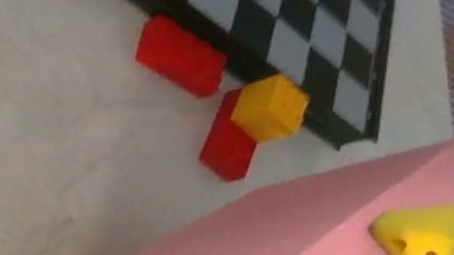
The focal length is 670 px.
### Hey, how wide's the yellow brick at pixel (269, 112)? (in centimeters) A rough figure will do.
5 cm

### Estimate the distance from the camera to the yellow brick at pixel (269, 112). (in centimeters) A rough figure will do.
46 cm

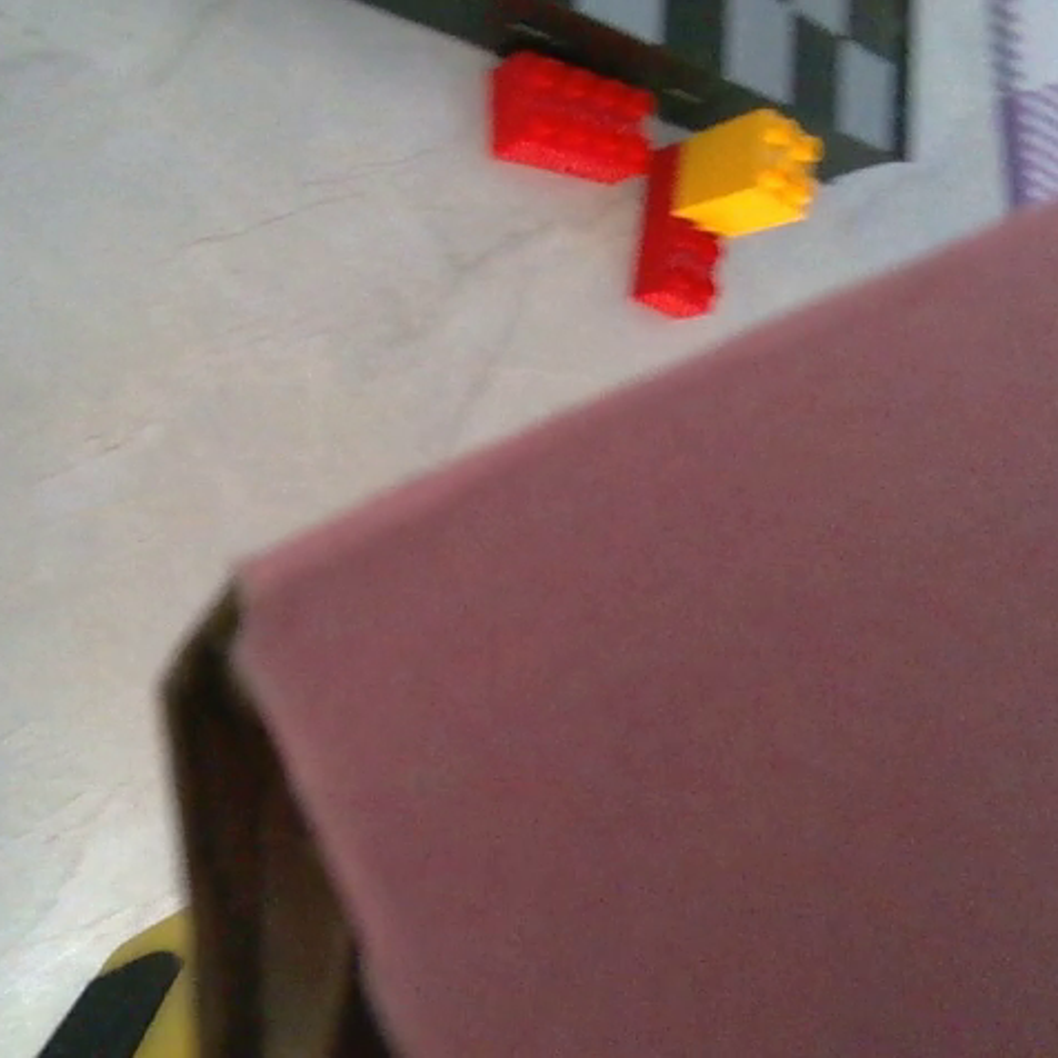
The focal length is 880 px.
### Estimate the distance from the camera to the yellow brick at pixel (745, 181). (in centimeters) A rough figure will do.
32 cm

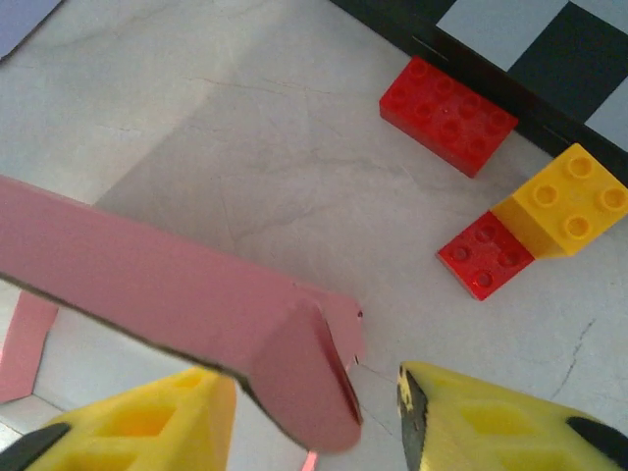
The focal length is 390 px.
### Estimate the distance from the camera to the red block at pixel (456, 123). (in centimeters) A rough figure will do.
19 cm

